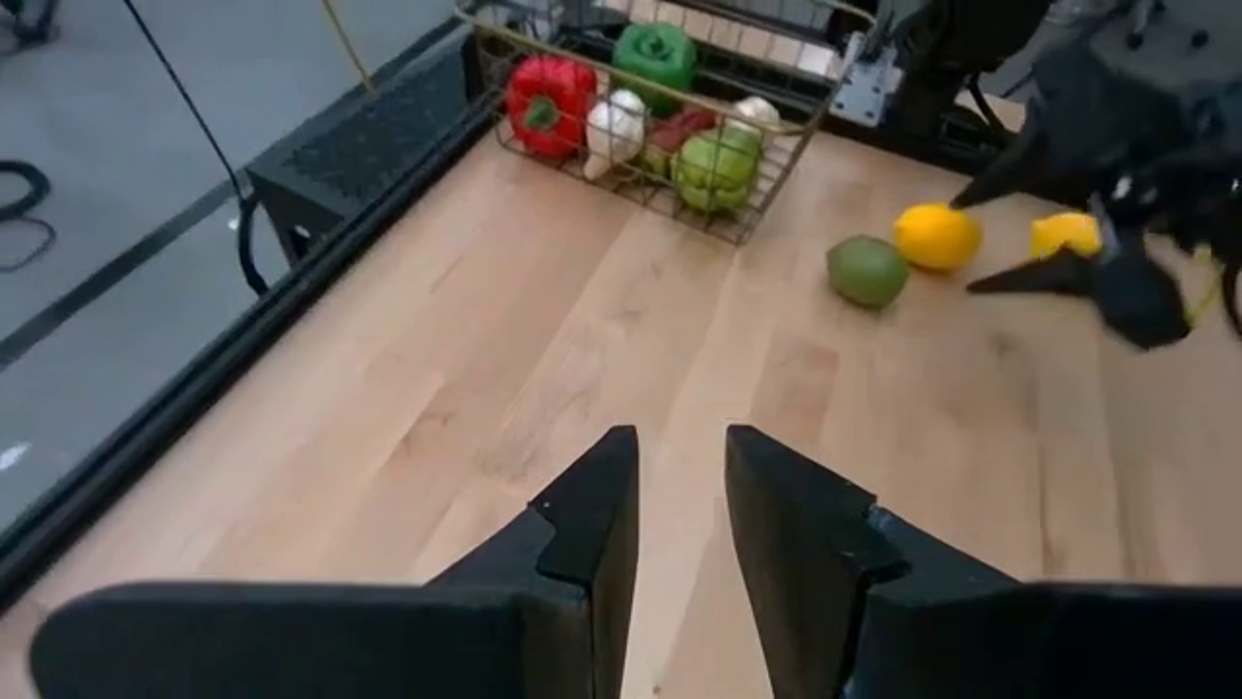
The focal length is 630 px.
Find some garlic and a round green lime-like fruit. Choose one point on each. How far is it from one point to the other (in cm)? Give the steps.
Garlic: at (618, 115), depth: about 51.8 cm
Round green lime-like fruit: at (868, 270), depth: about 46.3 cm
Offset across the image: about 22.9 cm
Depth offset = 51.8 - 46.3 = 5.5 cm
Straight-line distance = sqrt(offset across the image^2 + depth offset^2) = sqrt(22.9^2 + 5.5^2) = 23.6 cm
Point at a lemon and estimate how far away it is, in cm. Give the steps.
Location: (938, 233)
Edges: (895, 237), (980, 237)
Apparent span = 980 - 895 = 85 px
Physical span: about 6.5 cm
Depth = focal length * physical span / apparent span = 630 * 6.5 / 85 = 48.2 cm
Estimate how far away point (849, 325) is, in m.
0.472
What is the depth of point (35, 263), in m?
1.508
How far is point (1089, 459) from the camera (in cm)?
41.9
